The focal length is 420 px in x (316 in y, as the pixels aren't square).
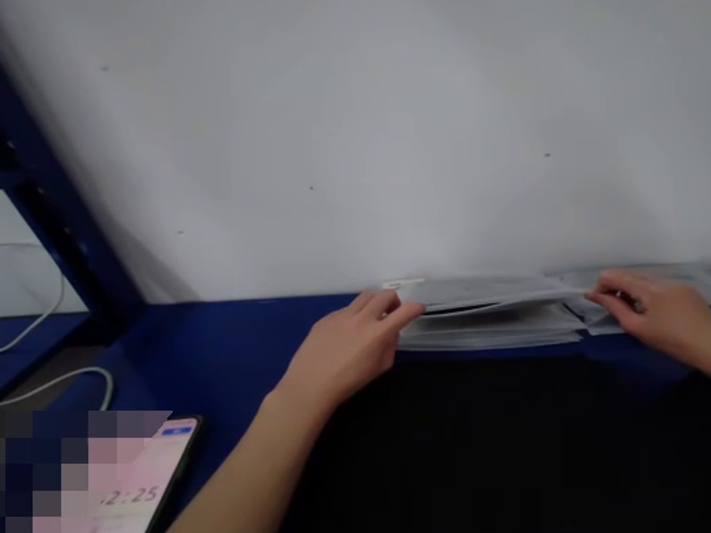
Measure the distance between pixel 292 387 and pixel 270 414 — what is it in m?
0.023

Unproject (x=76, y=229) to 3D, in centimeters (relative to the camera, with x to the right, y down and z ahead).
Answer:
(-29.7, -5.5, 49.3)

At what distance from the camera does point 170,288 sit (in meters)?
0.558

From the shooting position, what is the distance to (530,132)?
0.381m

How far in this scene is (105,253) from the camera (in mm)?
519

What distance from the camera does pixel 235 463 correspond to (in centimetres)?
27.4

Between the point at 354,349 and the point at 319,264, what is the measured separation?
0.228 m

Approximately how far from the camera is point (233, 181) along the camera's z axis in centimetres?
44.9

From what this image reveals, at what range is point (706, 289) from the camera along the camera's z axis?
1.341 ft

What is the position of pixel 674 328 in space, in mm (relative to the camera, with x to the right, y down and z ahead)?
(241, 62, 296)

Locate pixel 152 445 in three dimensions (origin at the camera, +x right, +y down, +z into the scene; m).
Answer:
(-0.142, 0.166, 0.346)

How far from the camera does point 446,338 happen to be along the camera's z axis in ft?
1.351

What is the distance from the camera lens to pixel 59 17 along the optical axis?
354 millimetres

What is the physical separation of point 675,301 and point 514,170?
0.216 metres

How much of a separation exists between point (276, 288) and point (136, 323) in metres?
0.172

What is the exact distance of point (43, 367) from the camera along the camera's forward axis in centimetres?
50.7
